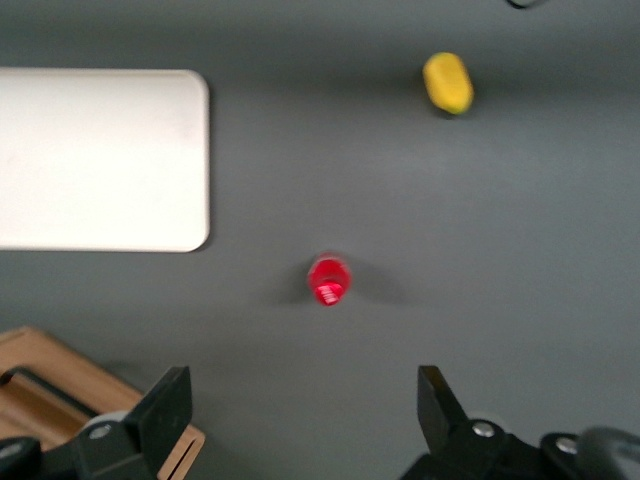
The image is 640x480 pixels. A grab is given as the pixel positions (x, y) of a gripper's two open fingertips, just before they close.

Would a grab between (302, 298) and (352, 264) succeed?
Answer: Yes

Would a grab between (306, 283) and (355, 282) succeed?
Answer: Yes

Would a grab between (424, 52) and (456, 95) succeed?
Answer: No

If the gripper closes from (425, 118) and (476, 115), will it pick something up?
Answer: No

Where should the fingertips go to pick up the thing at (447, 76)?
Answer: [[430, 112], [462, 59]]

